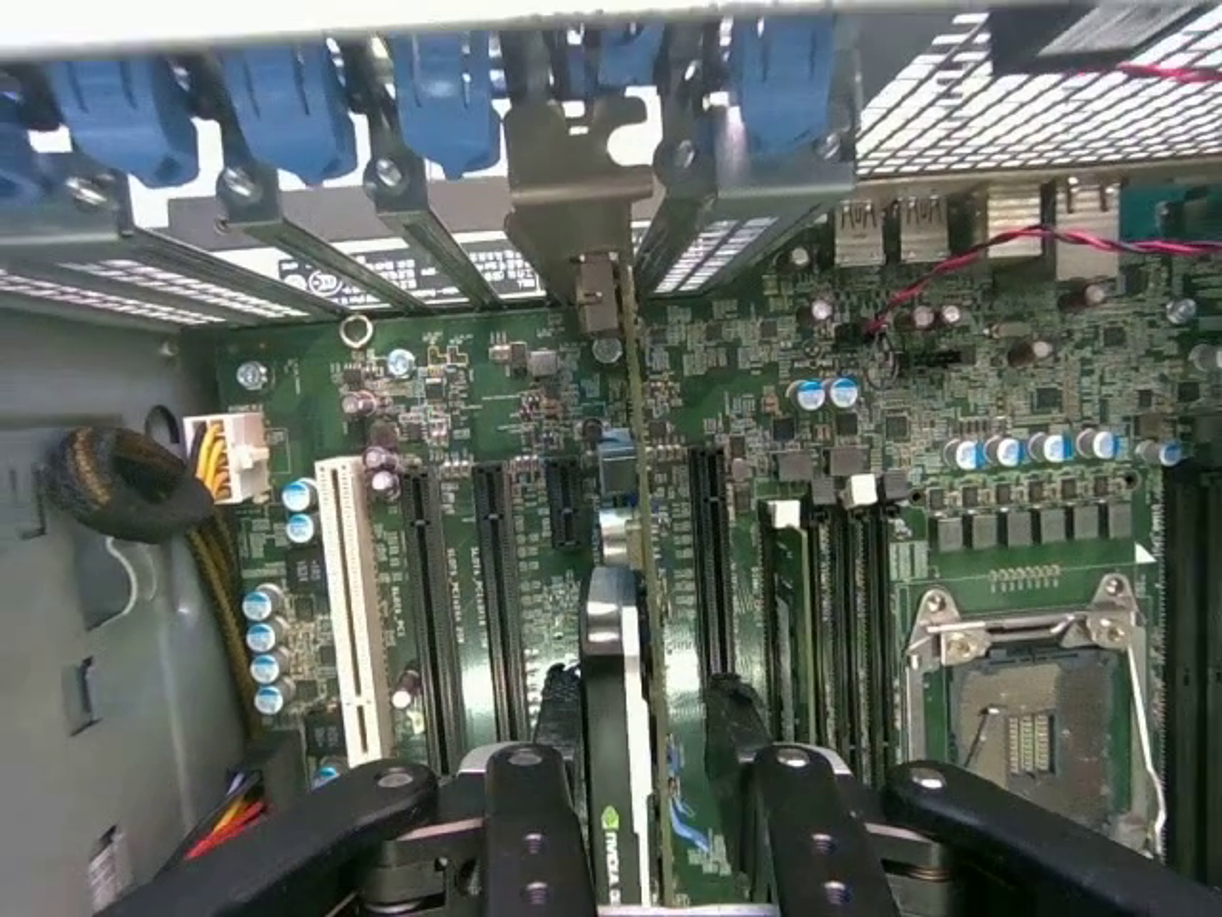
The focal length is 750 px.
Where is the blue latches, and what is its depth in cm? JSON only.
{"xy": [451, 98], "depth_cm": 9.0}
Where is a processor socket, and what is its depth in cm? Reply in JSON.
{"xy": [1032, 705], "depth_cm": 22.8}
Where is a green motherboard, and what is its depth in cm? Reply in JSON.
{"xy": [900, 362], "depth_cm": 21.7}
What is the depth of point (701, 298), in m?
0.214
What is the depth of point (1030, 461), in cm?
22.2
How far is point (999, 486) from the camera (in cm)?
22.1
